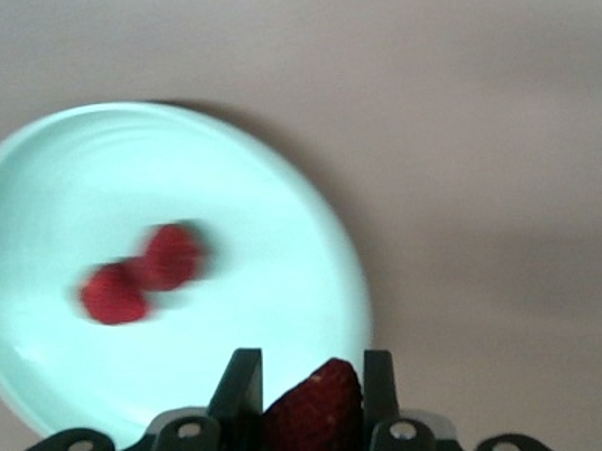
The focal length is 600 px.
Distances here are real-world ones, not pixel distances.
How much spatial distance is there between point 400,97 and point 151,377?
0.637 ft

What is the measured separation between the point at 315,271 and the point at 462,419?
11.0 cm

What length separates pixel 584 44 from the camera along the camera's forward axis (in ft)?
0.765

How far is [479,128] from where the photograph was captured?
254 mm

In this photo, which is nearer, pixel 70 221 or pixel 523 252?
pixel 523 252

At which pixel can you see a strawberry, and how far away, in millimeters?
(310, 422), 139 millimeters

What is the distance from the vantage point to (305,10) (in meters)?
0.252

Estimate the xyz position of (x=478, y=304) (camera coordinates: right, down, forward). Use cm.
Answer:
(8.4, 3.7, 28.3)

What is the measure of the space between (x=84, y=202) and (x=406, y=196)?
0.156m

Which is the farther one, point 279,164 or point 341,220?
point 341,220

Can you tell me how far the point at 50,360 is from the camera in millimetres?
332

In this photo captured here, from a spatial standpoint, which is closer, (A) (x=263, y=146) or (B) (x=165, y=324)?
(A) (x=263, y=146)

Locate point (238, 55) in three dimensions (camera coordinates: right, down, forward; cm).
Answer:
(-2.7, -7.6, 26.5)

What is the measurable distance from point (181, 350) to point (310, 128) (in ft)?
0.440

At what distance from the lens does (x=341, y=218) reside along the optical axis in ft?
0.924

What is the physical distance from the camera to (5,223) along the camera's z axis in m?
0.306

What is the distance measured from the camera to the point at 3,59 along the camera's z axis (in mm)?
290

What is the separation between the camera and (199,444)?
0.385 feet
